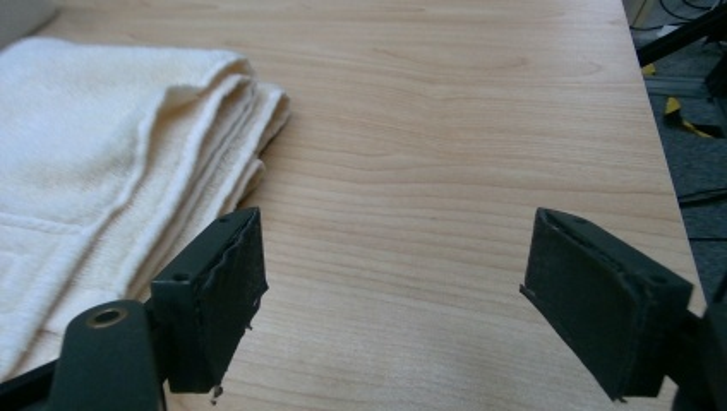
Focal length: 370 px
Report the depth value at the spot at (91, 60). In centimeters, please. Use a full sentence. The distance from the camera to the spot at (91, 60) is 18.2 centimeters.
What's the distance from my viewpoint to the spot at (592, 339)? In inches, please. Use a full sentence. From the lens, the spot at (592, 339) is about 2.8 inches away.
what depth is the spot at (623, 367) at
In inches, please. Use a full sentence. Relative to the camera, the spot at (623, 367) sits at a depth of 2.6 inches.
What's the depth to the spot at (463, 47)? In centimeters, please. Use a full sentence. The spot at (463, 47) lies at roughly 24.5 centimeters from the camera.
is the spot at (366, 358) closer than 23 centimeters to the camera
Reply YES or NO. YES.
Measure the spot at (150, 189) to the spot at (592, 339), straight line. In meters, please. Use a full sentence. In the real scene, the spot at (150, 189) and the spot at (592, 339) are separated by 0.150 meters, point to point.
